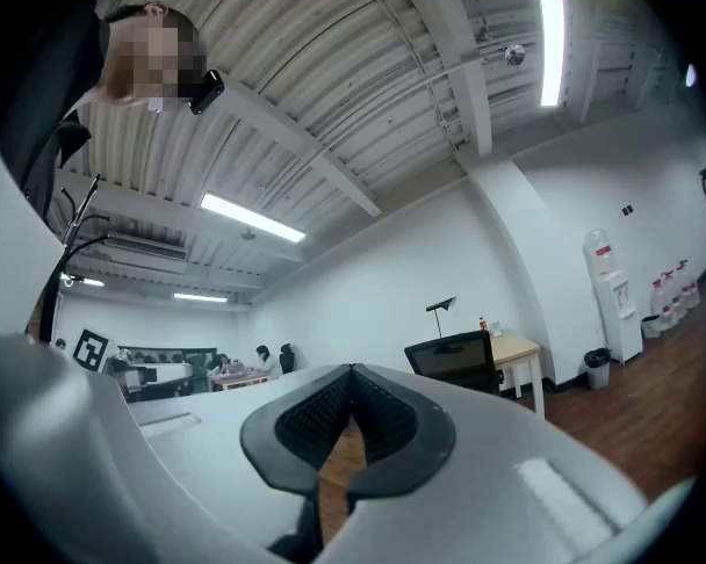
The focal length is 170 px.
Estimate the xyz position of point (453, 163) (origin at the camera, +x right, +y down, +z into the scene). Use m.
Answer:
(1.414, -1.664, 1.970)

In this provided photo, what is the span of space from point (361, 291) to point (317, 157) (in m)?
1.884

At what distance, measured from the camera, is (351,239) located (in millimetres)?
2837

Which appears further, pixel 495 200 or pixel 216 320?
pixel 216 320

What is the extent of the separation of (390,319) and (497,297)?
4.435 ft

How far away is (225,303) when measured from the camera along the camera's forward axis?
4454 millimetres

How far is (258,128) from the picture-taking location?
103.4cm

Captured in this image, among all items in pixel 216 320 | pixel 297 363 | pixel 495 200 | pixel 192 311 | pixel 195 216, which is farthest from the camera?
pixel 216 320

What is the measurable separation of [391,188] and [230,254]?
3.329m

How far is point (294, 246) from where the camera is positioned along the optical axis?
3.374m

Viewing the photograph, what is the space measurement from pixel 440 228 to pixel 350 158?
1.445 meters

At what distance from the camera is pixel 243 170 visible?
163.6 centimetres

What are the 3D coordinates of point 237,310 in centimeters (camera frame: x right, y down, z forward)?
(-347.9, 87.3, 469.9)

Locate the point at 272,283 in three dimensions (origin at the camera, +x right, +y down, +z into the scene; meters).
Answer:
(-1.977, 0.048, 4.068)

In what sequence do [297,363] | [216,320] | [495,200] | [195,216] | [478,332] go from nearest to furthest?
1. [478,332]
2. [495,200]
3. [195,216]
4. [297,363]
5. [216,320]

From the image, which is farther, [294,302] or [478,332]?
[294,302]

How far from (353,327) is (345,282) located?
2.438 ft

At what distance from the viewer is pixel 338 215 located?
284.4 cm

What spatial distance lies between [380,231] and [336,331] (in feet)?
5.801

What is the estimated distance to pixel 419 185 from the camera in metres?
2.217

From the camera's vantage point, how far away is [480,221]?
5.911 ft

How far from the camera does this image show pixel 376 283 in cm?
253.5

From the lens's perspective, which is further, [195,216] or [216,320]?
[216,320]
